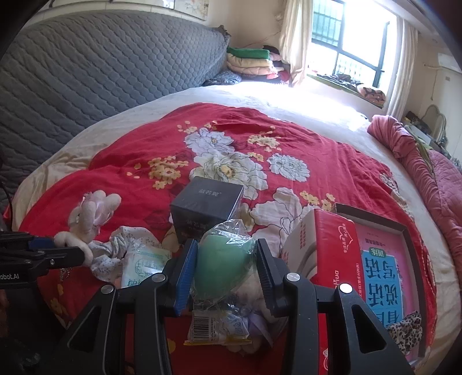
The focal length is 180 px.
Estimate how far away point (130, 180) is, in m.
0.31
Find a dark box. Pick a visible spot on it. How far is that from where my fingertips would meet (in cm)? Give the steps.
Where the fingertips would meet: at (229, 246), depth ~ 12.9 cm
Dark box: at (207, 202), depth ~ 21.0 cm
Ahead = object depth - fingertip depth = 21.0 - 12.9 = 8.1 cm
Right of the fingertips ~ -2.5 cm
Down from the fingertips ~ -3.1 cm
Total distance = sqrt(ahead**2 + right**2 + down**2) = sqrt(8.1**2 + (-2.5)**2 + (-3.1)**2) = 9.0 cm
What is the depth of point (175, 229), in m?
0.23
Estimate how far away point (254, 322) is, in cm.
13.7
